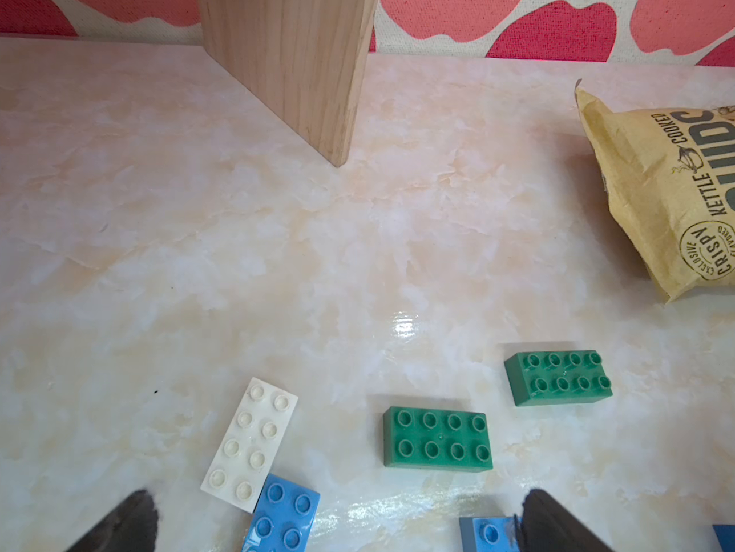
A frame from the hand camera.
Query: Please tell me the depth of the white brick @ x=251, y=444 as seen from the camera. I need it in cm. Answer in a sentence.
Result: From the lens, the white brick @ x=251, y=444 is about 21.4 centimetres away.
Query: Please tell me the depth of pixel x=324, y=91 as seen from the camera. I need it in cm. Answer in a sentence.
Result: From the lens, pixel x=324, y=91 is about 31.5 centimetres away.
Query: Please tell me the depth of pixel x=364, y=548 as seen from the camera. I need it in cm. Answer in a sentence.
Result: From the lens, pixel x=364, y=548 is about 21.7 centimetres away.
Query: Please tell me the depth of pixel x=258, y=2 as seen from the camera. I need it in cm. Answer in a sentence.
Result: From the lens, pixel x=258, y=2 is about 31.2 centimetres away.
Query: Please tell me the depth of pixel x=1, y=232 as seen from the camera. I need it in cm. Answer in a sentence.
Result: From the lens, pixel x=1, y=232 is about 26.5 centimetres away.
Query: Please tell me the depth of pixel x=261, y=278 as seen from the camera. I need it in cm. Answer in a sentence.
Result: From the lens, pixel x=261, y=278 is about 28.9 centimetres away.
